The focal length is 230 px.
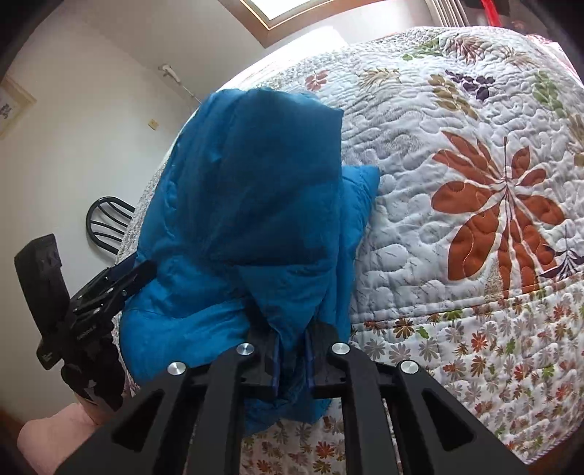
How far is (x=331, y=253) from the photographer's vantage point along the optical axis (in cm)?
10.2

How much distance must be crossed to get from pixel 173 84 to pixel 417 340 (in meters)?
2.500

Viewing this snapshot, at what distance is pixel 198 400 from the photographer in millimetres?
62

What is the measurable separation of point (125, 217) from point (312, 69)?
4.749ft

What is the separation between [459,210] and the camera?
12.0 cm

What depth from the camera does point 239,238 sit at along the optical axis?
107 millimetres

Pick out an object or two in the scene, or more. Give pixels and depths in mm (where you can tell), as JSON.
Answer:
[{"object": "quilt", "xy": [456, 175], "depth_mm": 129}, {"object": "black chair", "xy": [106, 223], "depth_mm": 1105}, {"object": "jacket", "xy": [237, 190]}]

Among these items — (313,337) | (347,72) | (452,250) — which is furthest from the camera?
(347,72)

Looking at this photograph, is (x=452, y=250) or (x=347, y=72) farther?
(x=347, y=72)

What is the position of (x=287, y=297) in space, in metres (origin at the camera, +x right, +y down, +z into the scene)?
(-0.001, 0.021, 0.095)

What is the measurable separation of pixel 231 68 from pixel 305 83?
5.234 feet

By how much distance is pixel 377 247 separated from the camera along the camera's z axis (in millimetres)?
146

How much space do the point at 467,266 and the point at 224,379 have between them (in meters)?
0.141

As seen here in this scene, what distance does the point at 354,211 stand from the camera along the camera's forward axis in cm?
13.5

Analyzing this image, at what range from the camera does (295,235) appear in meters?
0.098

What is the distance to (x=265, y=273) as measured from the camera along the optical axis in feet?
0.331

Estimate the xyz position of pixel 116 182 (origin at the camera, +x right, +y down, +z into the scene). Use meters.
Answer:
(-1.211, -0.466, 1.173)

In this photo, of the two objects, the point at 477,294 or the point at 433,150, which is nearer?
the point at 477,294
